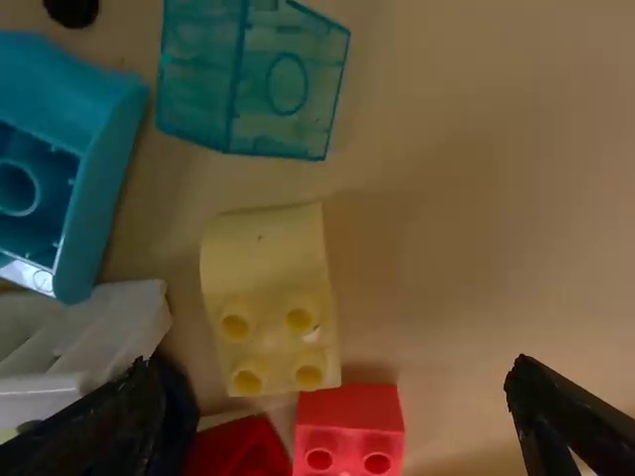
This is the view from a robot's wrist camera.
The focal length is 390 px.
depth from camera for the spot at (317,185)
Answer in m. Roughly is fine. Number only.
0.11
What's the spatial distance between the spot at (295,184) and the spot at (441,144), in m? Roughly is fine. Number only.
0.04
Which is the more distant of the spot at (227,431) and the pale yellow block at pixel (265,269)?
spot at (227,431)
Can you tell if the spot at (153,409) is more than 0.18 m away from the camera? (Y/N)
N
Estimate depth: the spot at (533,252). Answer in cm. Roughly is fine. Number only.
11
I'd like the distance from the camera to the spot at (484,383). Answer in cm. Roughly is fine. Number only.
13
